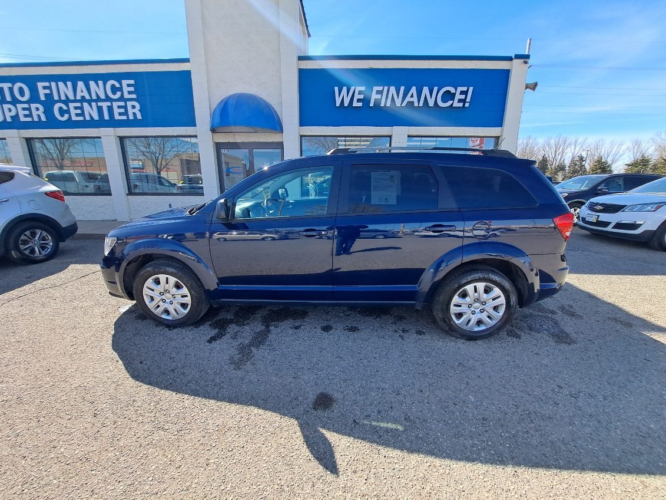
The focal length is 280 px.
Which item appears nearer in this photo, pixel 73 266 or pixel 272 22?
pixel 73 266

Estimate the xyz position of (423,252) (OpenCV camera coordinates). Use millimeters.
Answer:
(882, 20, 2783)

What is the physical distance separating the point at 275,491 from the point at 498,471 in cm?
126

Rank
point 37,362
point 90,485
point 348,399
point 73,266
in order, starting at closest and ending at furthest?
point 90,485, point 348,399, point 37,362, point 73,266

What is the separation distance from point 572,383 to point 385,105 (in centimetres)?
802

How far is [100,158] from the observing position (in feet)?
30.0

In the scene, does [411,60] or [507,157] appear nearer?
[507,157]

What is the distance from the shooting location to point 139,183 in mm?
9328

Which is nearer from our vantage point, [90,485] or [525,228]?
[90,485]

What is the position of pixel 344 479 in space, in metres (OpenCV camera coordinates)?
(0.07, 1.28, 1.59)

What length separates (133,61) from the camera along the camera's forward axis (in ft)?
27.3

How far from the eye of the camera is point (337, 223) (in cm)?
278

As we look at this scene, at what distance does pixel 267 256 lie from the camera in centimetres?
288

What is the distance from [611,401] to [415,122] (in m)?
8.03

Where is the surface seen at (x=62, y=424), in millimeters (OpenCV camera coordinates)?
(-1839, 1184, 1934)

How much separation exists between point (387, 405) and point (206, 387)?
1.43 m

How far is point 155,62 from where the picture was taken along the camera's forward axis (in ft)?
27.2

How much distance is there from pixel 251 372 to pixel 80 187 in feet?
35.5

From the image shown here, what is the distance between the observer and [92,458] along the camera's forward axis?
5.59 feet

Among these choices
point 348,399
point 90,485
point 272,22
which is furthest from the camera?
point 272,22

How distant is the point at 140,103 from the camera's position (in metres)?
8.51

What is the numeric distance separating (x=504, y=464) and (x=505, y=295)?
1.59m

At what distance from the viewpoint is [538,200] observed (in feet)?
9.14
